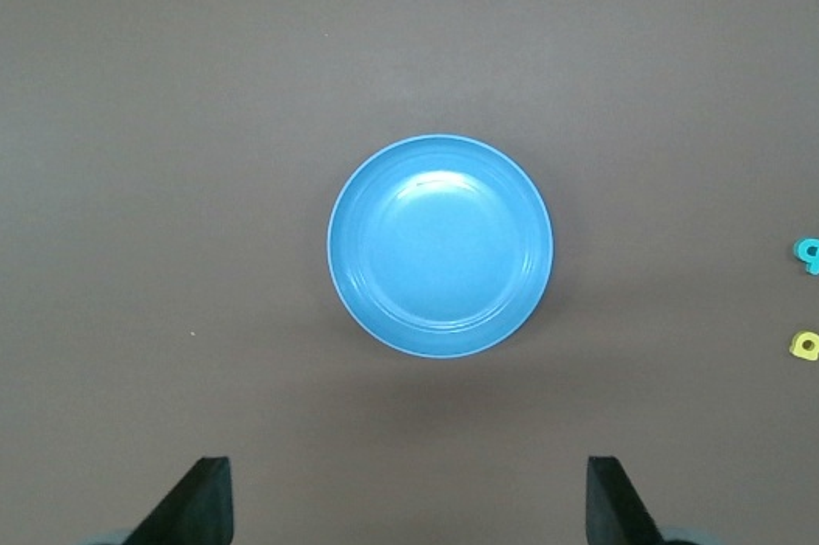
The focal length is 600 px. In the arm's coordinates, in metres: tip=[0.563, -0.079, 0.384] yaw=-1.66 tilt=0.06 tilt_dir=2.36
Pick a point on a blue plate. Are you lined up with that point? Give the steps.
Blue plate: at (439, 235)
Where the gripper would land: (454, 254)
Error right in the picture ≈ -0.014 m
Error up in the picture ≈ 0.017 m
Picture right, in the arm's axes = (cos(yaw), sin(yaw)) = (cos(-1.66), sin(-1.66)) = (-0.089, -0.996)
Picture up, in the arm's axes = (-sin(yaw), cos(yaw)) = (0.996, -0.089)
Move = error right × picture right + error up × picture up = -0.014 × (-0.089, -0.996) + 0.017 × (0.996, -0.089) = (0.018, 0.012) m
New position = tip + move = (0.563, -0.079) + (0.018, 0.012) = (0.581, -0.067) m
Length of the move = √(0.018² + 0.012²) = 0.022 m
Lined up (within 0.02 m)? 0.022 ≥ 0.02, so no
